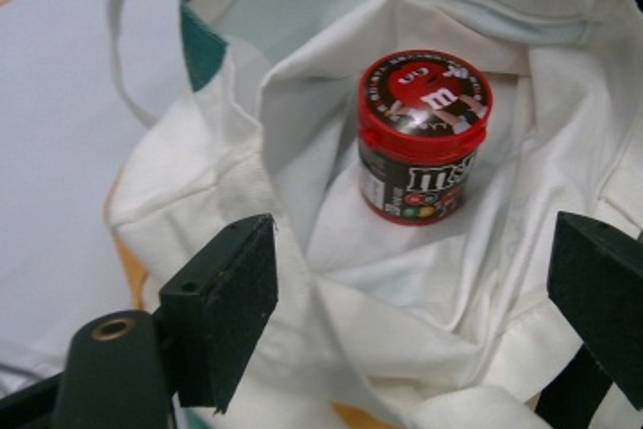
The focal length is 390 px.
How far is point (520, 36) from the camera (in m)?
0.236
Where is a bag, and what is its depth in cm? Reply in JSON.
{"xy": [418, 335], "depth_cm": 14.3}
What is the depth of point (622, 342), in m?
0.073
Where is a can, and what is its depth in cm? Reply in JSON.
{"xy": [424, 93], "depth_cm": 17.8}
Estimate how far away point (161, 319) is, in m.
0.066
